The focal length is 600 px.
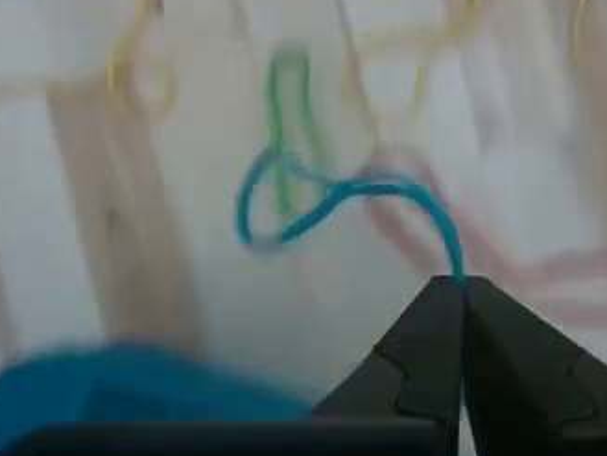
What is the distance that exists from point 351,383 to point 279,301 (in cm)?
19.9

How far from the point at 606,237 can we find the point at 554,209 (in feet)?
0.089

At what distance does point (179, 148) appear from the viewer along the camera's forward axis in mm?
267

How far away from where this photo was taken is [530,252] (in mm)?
256

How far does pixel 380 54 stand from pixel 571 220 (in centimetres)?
11.3

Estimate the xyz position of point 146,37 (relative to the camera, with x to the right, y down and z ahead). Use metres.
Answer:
(-0.066, -0.082, 0.267)

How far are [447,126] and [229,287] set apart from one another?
11.7 cm

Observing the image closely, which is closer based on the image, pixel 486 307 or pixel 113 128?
pixel 486 307

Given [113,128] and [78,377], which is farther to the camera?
[113,128]

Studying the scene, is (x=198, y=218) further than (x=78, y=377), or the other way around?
(x=198, y=218)

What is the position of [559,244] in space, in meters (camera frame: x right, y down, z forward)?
(0.115, 0.008, 0.255)

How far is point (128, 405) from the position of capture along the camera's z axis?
0.760 feet

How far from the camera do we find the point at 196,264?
0.268m

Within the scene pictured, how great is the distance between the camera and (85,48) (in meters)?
0.269

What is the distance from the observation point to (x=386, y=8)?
258mm

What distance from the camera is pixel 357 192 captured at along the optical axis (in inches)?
10.30

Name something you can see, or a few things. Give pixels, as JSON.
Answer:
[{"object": "blue band", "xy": [336, 202]}]

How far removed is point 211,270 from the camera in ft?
0.878
